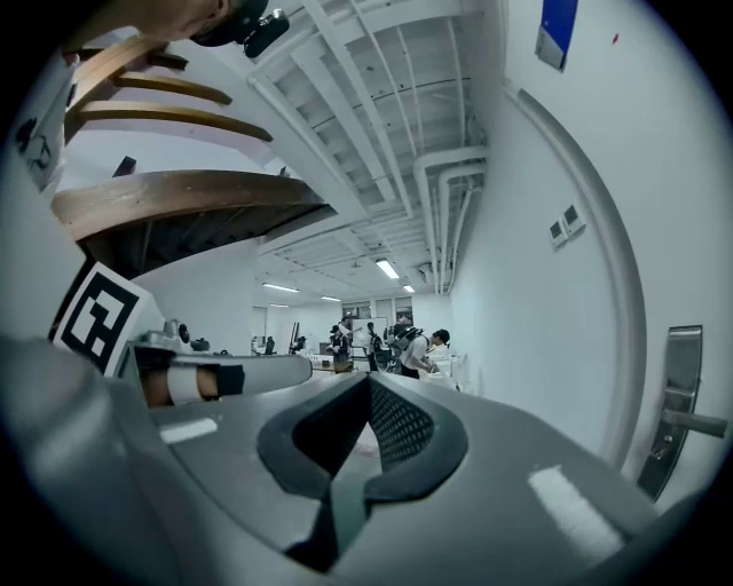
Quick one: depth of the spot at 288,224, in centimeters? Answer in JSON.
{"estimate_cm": 187.9}
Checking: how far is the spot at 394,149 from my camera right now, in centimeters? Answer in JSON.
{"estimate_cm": 113.2}
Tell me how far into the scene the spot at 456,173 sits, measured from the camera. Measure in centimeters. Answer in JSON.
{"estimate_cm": 99.9}
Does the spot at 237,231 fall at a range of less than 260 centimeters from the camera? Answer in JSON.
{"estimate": true}
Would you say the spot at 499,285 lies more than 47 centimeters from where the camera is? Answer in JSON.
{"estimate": true}
